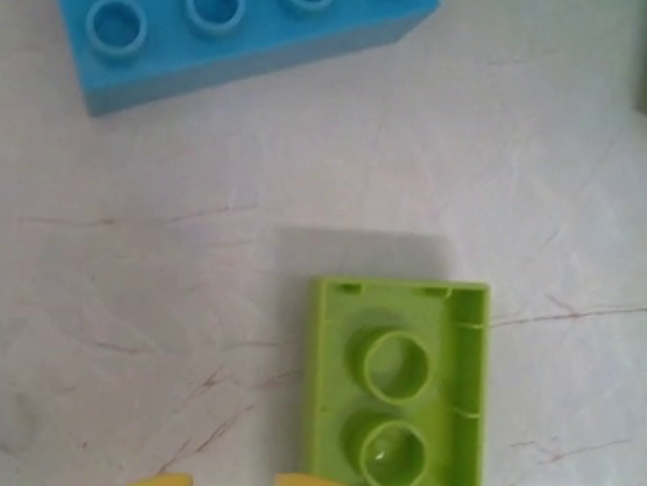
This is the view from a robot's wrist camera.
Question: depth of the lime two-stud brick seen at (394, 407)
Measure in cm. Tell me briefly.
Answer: Roughly 13.5 centimetres from the viewpoint.

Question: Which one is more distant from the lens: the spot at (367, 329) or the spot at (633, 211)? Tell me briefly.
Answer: The spot at (633, 211) is more distant.

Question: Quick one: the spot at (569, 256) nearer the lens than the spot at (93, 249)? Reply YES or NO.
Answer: NO

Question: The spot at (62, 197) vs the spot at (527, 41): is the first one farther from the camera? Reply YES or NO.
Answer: NO

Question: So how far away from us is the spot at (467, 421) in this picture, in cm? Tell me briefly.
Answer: Maybe 13.5 centimetres.

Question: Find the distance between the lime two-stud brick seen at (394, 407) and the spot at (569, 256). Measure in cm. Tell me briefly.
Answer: Close to 5.0 centimetres.

